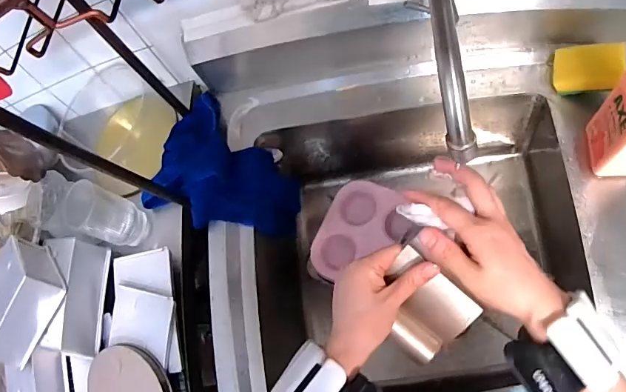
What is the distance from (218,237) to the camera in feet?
2.154

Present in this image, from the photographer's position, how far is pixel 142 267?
647mm

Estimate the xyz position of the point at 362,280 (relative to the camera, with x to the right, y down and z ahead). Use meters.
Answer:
(0.041, 0.071, 0.376)

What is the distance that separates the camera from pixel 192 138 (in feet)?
2.214

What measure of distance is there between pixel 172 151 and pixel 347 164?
35.0 cm

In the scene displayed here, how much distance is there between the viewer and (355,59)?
0.711 meters

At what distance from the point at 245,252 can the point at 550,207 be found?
52.0 centimetres

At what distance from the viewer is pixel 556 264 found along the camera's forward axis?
667 mm

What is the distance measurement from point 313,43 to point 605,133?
46.5 cm

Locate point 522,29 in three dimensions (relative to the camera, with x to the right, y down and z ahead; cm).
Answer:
(30.9, -26.5, 61.7)

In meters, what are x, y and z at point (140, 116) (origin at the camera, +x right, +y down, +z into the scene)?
(-0.311, -0.138, 0.760)

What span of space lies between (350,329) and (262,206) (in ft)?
1.085

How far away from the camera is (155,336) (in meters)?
0.593

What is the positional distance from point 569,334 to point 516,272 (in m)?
0.065

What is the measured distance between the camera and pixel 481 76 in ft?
2.071

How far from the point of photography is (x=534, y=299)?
0.313 meters

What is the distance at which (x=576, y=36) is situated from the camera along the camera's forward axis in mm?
610

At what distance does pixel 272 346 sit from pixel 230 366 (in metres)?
0.068
